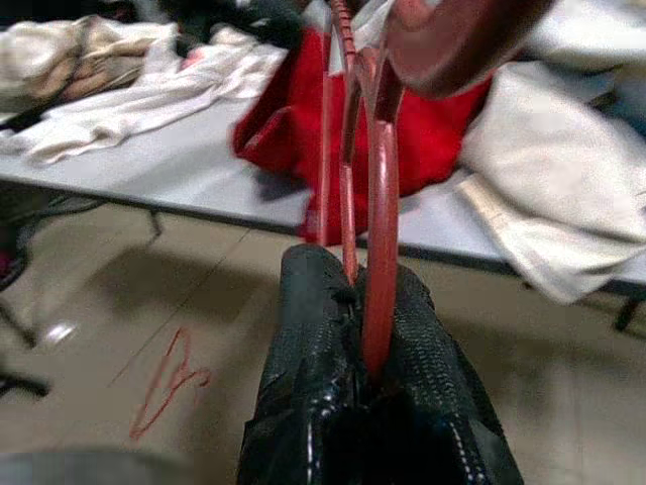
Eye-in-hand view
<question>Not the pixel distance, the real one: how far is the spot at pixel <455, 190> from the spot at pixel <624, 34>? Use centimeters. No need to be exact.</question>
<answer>18</answer>
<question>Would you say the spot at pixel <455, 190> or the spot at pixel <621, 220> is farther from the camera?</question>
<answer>spot at pixel <455, 190></answer>
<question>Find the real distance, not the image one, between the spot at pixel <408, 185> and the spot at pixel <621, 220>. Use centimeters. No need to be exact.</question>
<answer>15</answer>
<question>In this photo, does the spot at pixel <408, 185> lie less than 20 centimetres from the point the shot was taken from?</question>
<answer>no</answer>
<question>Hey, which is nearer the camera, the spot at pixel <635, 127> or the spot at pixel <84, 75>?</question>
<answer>spot at pixel <635, 127></answer>
